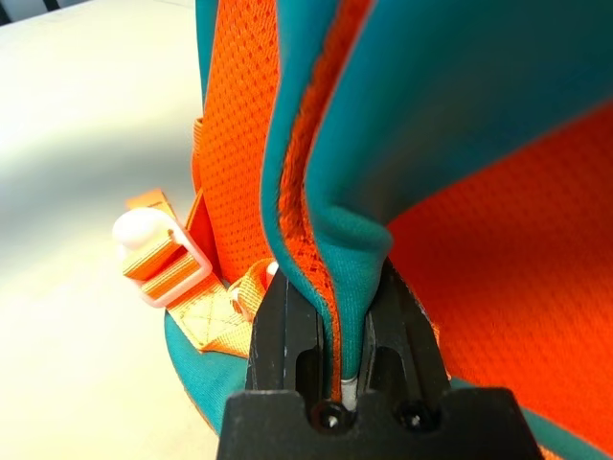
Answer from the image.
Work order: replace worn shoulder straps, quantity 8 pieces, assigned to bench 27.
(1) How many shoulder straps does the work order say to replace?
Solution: The work order says to replace 8 pieces.
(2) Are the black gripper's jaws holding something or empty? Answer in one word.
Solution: Holding
(3) From where this photo was taken, how far away is the backpack @ 336,172 in millimetres? Roughly is fine.
Solution: 76 millimetres
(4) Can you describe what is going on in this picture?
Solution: A black gripper is pinching a fold of teal fabric with orange mesh on a bag-like item. An orange strap with a white plastic buckle hangs to the left, and everything is set against a pale, plain surface.
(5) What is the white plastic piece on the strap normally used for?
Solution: It is normally used to adjust or fasten a strap.
(6) Point 130,237 from the white plastic buckle @ 142,228, distance in millimetres? Roughly is fine.
Solution: 5 millimetres
